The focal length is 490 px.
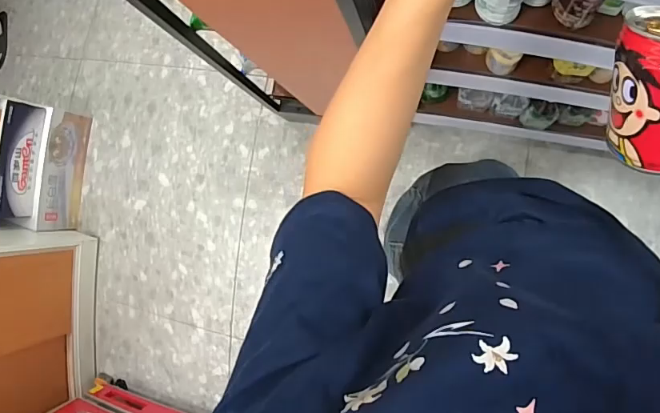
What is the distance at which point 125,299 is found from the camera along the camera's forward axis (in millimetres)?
1704

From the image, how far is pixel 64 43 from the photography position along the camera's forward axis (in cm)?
182.8

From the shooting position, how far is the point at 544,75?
0.874m

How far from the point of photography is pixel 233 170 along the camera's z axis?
160.4 cm

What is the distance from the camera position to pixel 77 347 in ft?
5.369

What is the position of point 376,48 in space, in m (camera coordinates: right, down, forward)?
(0.026, -0.097, 0.291)

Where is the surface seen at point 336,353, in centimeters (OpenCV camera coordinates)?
(0.1, 7.7, 25.2)

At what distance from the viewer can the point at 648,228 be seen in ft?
4.236

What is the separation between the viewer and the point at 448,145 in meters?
1.413

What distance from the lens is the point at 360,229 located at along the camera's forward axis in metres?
0.348

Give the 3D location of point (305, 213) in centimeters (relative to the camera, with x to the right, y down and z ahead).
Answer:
(-1.8, 0.5, 36.2)

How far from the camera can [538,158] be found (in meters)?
1.379
